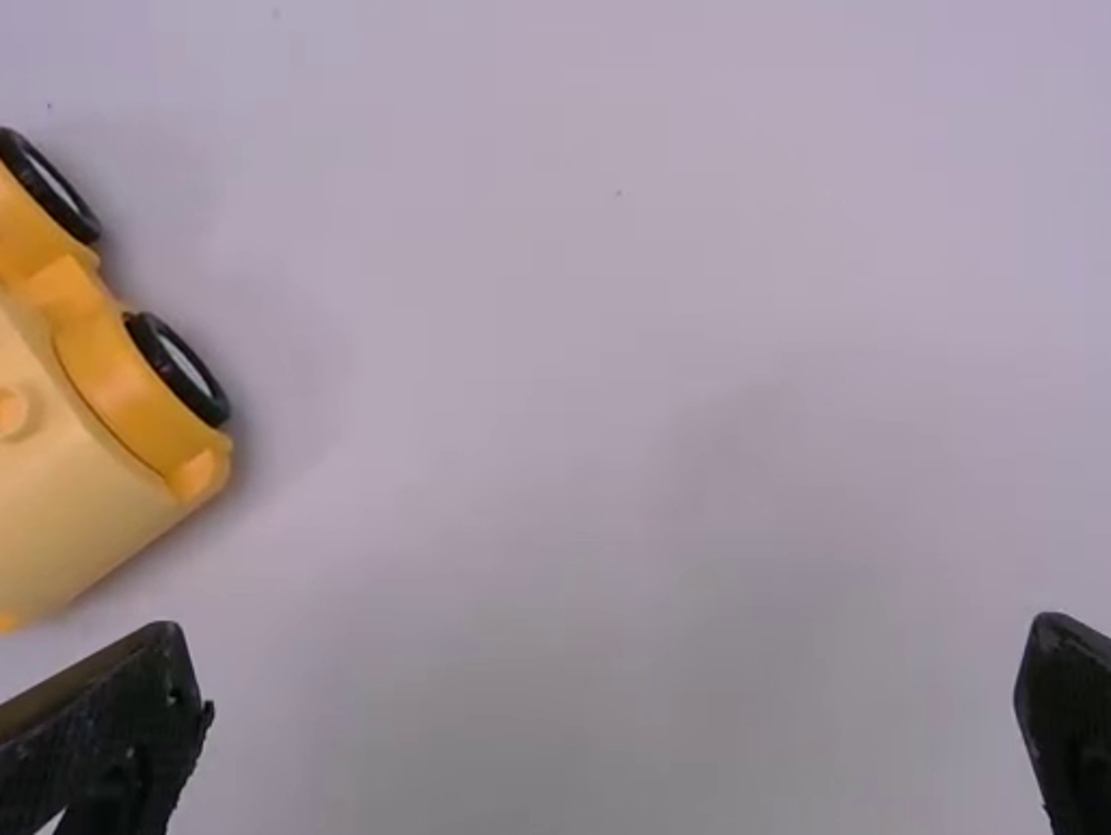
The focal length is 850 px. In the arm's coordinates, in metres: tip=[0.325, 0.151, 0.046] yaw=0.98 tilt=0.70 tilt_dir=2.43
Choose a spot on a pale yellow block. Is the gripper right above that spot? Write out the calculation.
Pale yellow block: pixel (31, 502)
Where the gripper would land: (570, 620)
Gap right in the image ≈ -0.092 m
Gap up in the image ≈ 0.022 m
Image right, in the arm's axes = (cos(yaw), sin(yaw)) = (cos(0.98), sin(0.98)) = (0.557, 0.830)
Image up, in the arm's axes = (-sin(yaw), cos(yaw)) = (-0.830, 0.557)
Move = gap right · image right + gap up · image up = -0.092 · (0.557, 0.830) + 0.022 · (-0.830, 0.557) = (-0.070, -0.064) m
Goal = tip + move = (0.325, 0.151) + (-0.070, -0.064) = (0.255, 0.087) m
Length of the move = √((-0.070)² + (-0.064)²) = 0.095 m
Lined up (within 0.02 m)? 0.095 ≥ 0.02, so no
